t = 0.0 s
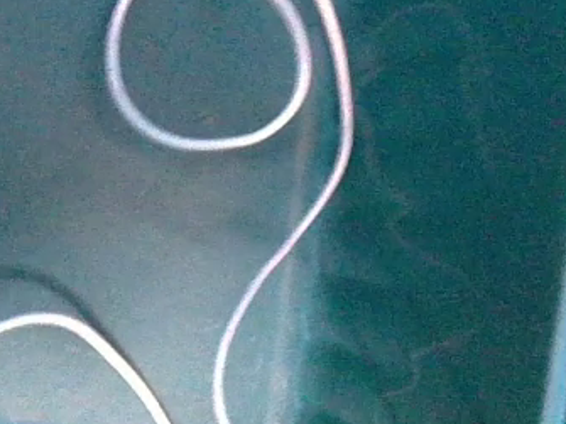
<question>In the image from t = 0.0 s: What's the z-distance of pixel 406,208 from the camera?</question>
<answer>approx. 130 millimetres</answer>
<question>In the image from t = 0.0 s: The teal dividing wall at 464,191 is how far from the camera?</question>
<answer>approx. 118 millimetres</answer>
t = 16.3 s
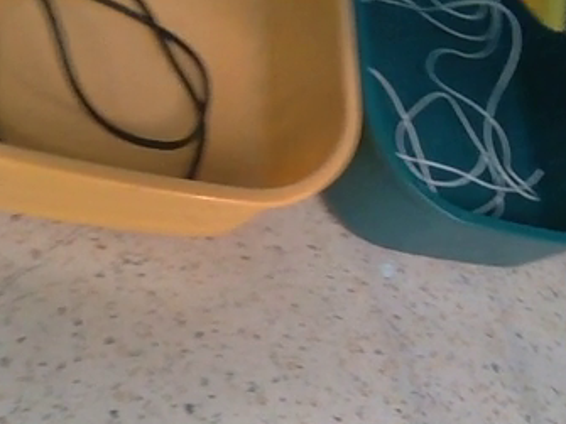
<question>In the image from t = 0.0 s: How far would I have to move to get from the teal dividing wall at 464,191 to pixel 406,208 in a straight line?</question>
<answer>approx. 15 millimetres</answer>
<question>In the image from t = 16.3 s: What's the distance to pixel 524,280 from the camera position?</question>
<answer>approx. 345 millimetres</answer>
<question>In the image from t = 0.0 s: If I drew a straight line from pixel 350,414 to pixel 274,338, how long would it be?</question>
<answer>approx. 24 millimetres</answer>
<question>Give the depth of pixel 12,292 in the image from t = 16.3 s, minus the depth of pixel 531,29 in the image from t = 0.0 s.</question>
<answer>122 millimetres</answer>
